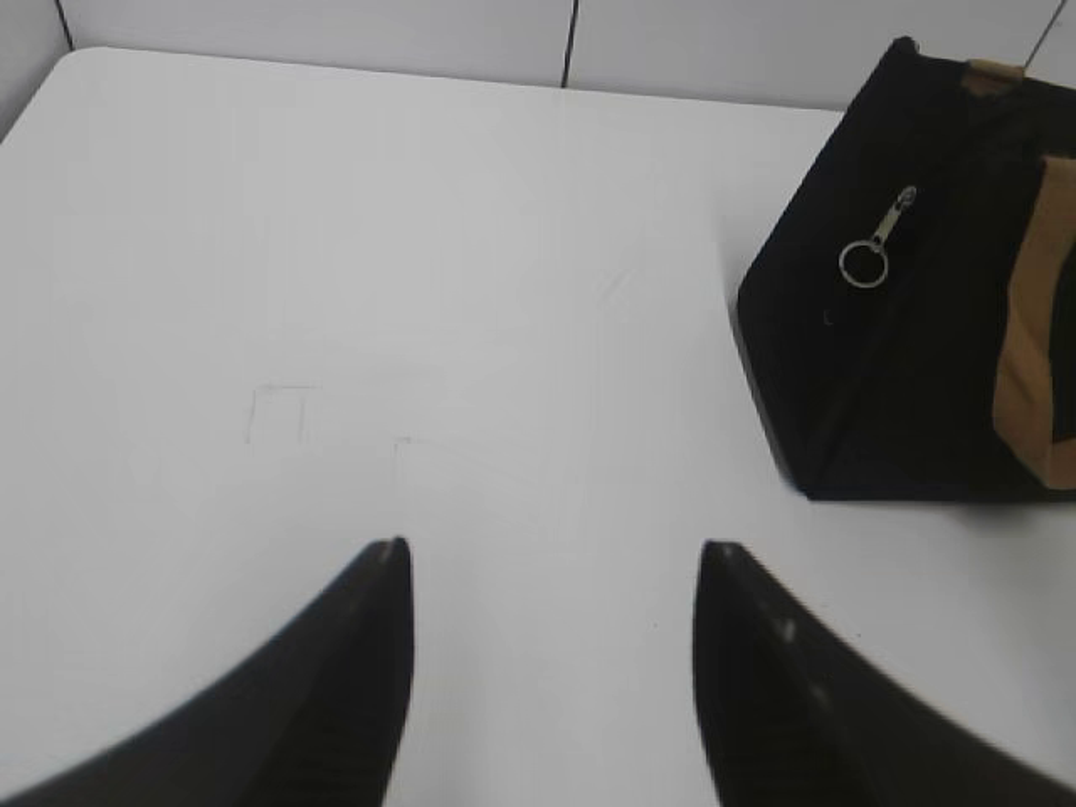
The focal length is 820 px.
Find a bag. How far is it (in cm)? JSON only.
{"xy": [905, 303], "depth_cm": 37.1}
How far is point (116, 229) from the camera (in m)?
0.523
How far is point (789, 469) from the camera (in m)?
0.440
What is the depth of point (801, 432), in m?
0.427
